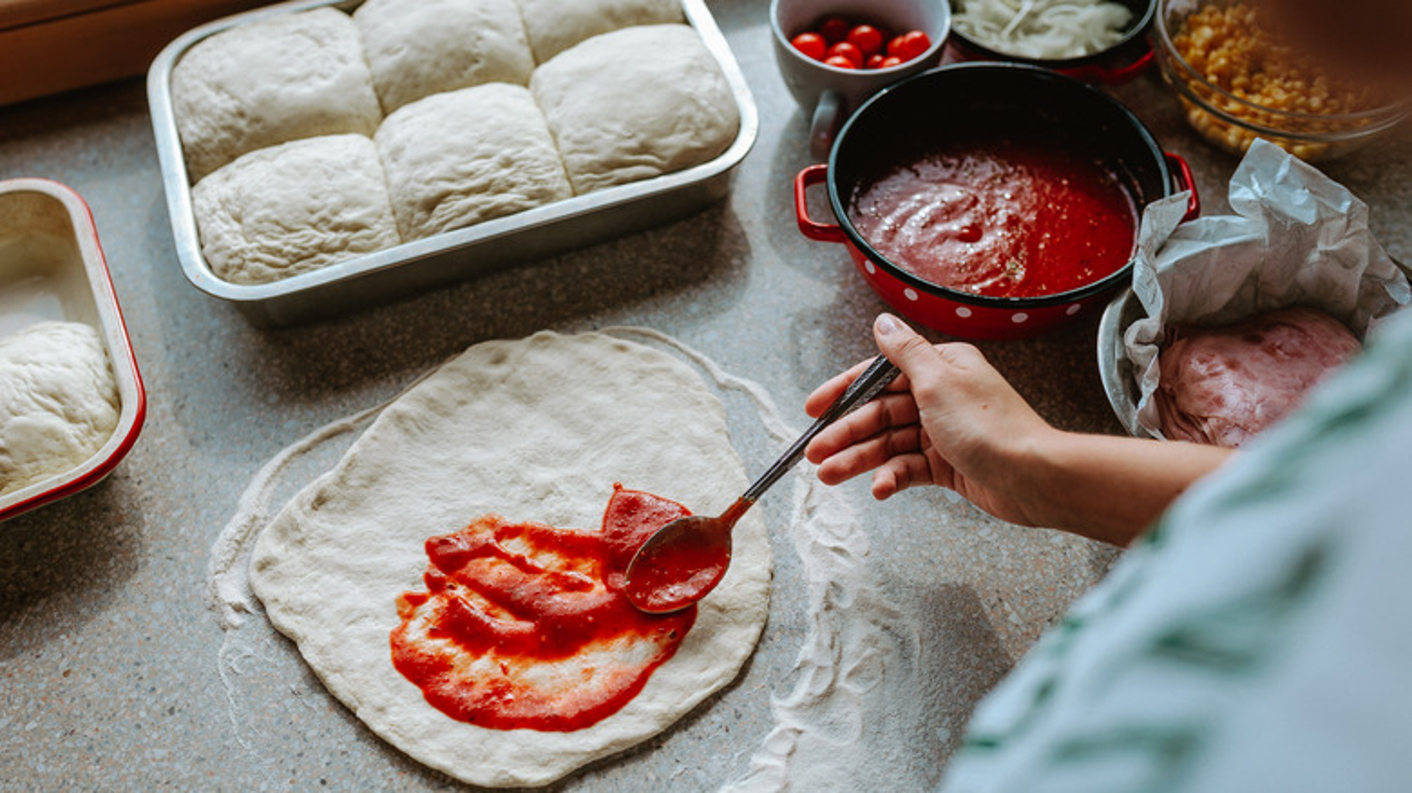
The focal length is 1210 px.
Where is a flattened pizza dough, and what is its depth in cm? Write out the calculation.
Pixel: (511, 471)
Edge pixels: (286, 634), (725, 431)
Span in the image = √((725 − 286)² + (634 − 431)²) = 484 px
Physical span ≈ 29.3 cm
Distance from the camera = focal length × physical span ÷ span in the image = 1210 × 29.3 ÷ 484 = 73.2 cm
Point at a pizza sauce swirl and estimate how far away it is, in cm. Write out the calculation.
Pixel: (536, 620)
Edge pixels: (395, 667), (688, 511)
Span in the image = √((688 − 395)² + (667 − 511)²) = 332 px
Physical span ≈ 18.9 cm
Distance from the camera = focal length × physical span ÷ span in the image = 1210 × 18.9 ÷ 332 = 68.9 cm
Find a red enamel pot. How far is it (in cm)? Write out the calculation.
Pixel: (983, 114)
Edge pixels: (795, 209), (1179, 158)
Span in the image = √((1179 − 795)² + (209 − 158)²) = 387 px
Physical span ≈ 25.4 cm
Distance from the camera = focal length × physical span ÷ span in the image = 1210 × 25.4 ÷ 387 = 79.4 cm
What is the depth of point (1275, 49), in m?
0.838
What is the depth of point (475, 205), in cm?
77.2
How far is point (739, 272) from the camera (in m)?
0.845
